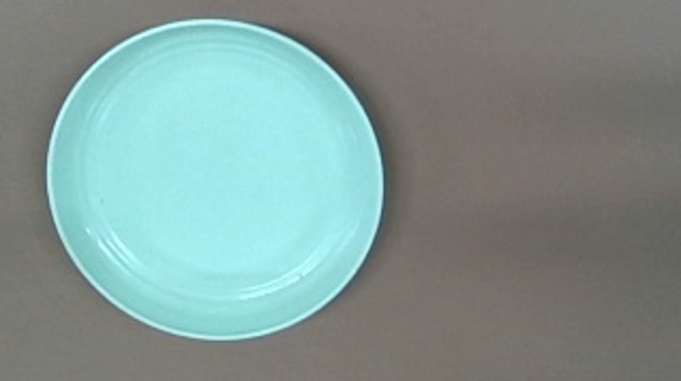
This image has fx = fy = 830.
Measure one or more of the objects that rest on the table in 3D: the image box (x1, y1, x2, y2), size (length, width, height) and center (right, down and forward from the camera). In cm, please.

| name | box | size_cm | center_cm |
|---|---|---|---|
| turquoise plate | [47, 19, 383, 340] | [19.4, 19.3, 2.0] | [-7.5, -0.5, 50.3] |

